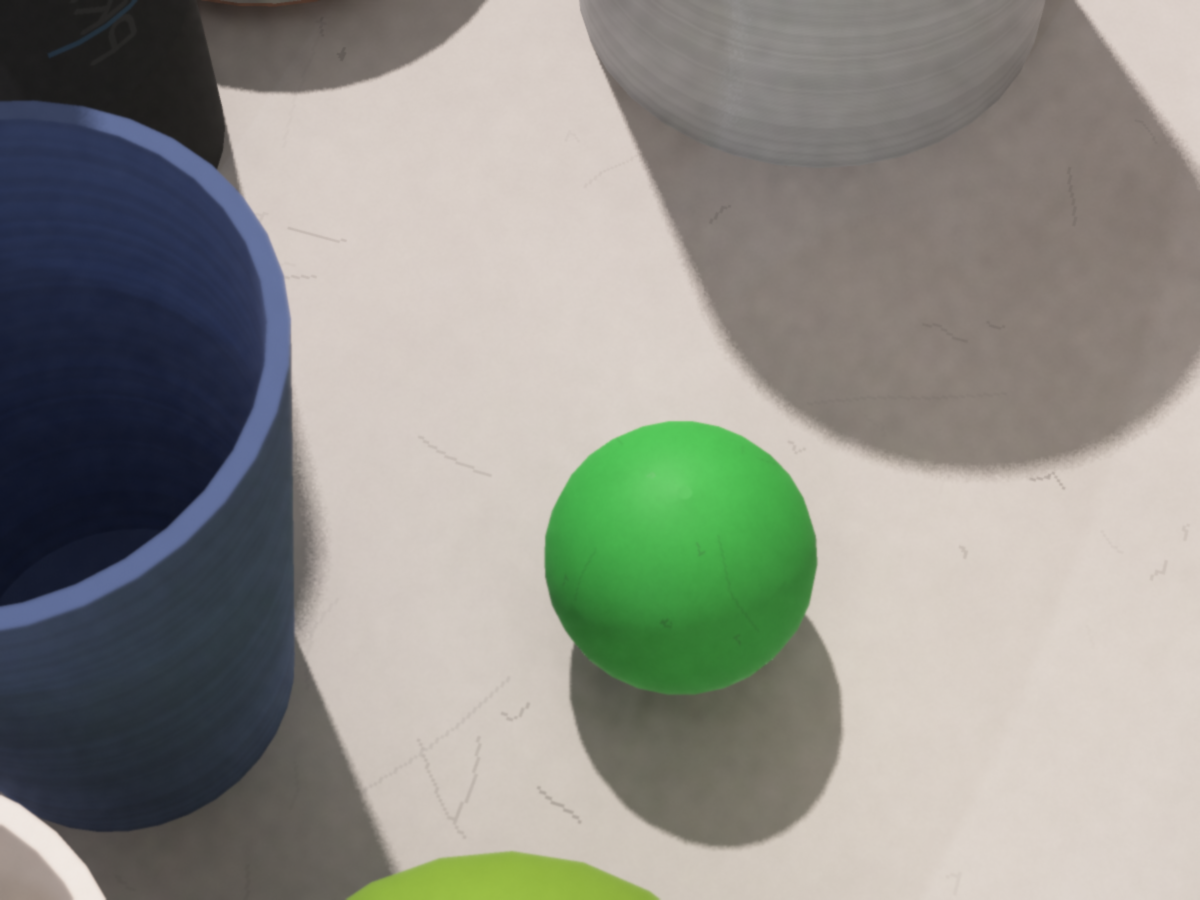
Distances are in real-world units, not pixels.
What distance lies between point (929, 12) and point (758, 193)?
4.9 centimetres

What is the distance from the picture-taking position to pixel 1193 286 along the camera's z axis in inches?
15.49

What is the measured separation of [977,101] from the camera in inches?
15.99

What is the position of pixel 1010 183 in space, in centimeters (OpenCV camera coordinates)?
(7.6, -4.9, 40.5)

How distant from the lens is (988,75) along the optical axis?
40.2cm

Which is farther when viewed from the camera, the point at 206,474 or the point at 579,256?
the point at 579,256

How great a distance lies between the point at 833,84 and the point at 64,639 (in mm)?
185

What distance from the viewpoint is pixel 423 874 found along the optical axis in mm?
281

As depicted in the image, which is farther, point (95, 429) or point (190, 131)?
point (190, 131)

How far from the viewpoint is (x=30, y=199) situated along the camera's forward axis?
0.300m

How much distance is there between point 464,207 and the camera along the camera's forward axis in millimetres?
402

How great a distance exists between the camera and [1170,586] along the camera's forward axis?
14.34 inches

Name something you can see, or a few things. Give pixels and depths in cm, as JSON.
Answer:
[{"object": "ball", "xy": [680, 557], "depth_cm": 32.2}]

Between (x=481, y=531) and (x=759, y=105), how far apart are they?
3.67 inches

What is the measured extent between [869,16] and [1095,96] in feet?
0.217

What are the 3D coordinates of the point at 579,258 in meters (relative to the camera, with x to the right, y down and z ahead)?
(-0.004, -0.035, 0.397)

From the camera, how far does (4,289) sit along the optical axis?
31.4cm

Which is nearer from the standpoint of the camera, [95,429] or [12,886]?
[12,886]
